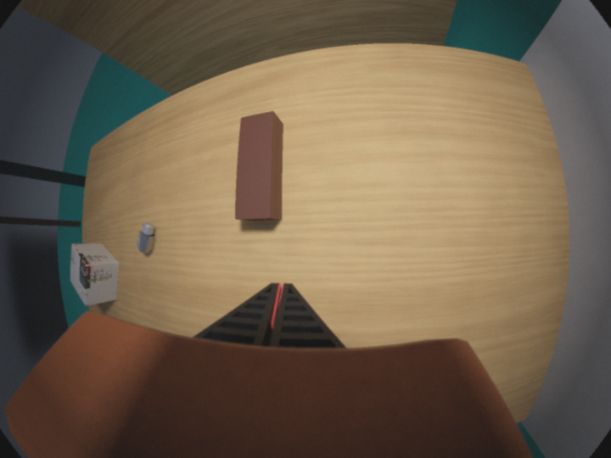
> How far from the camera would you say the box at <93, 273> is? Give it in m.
It's 0.242m away.
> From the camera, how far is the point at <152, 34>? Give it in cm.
Around 32.5cm.
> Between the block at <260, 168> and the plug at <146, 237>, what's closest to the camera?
The block, it seems.
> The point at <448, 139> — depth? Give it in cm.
Roughly 18.2cm.
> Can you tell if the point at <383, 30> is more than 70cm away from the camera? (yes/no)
No
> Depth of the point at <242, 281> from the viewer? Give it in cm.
The point at <242, 281> sits about 23.0cm away.
